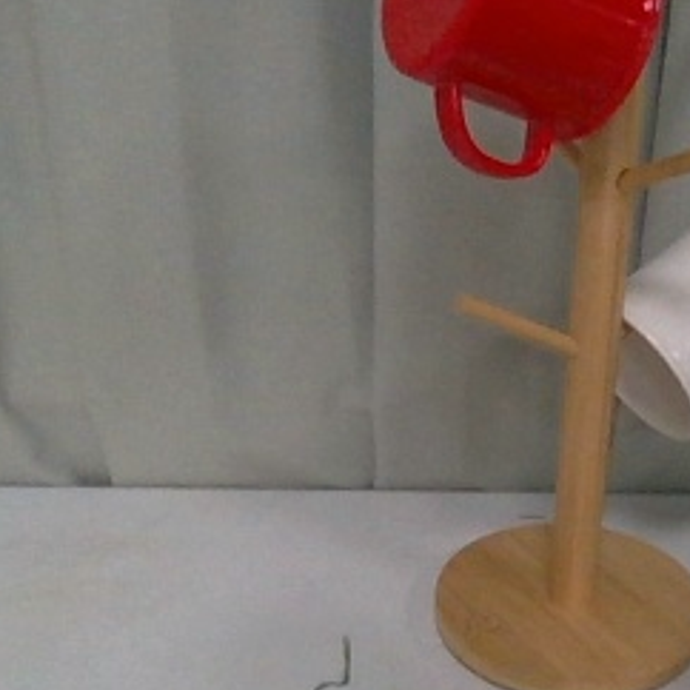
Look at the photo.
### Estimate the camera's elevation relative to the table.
0.33 m

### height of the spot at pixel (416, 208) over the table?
0.17 m

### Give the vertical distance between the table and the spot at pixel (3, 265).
0.14 m

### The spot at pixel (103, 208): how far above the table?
0.17 m

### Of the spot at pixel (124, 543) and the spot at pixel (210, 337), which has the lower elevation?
the spot at pixel (124, 543)

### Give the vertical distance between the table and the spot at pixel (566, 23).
0.27 m

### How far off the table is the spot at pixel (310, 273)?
0.14 m

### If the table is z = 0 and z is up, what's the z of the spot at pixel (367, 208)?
0.17 m

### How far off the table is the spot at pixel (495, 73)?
0.26 m

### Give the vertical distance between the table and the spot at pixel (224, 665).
0.00 m

